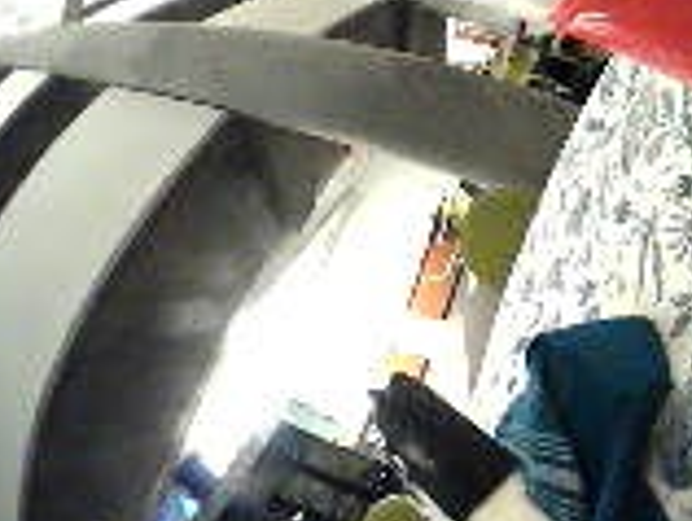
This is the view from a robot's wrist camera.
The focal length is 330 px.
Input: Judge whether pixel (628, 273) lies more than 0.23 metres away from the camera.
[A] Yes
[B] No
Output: A
